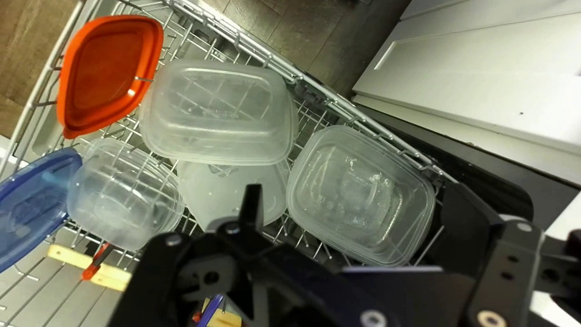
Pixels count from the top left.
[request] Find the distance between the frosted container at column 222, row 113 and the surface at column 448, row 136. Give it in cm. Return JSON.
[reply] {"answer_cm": 33.1}
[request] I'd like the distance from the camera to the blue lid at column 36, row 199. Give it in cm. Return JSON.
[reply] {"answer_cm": 43.8}
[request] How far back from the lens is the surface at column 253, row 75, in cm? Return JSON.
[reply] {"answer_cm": 47.0}
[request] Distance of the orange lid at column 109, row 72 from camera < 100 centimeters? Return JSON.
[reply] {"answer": true}
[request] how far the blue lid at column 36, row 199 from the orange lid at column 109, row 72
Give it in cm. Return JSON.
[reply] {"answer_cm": 19.3}
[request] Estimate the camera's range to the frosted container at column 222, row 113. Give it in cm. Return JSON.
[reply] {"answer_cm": 43.9}
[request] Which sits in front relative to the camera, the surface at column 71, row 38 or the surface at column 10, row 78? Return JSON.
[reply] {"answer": "surface at column 71, row 38"}
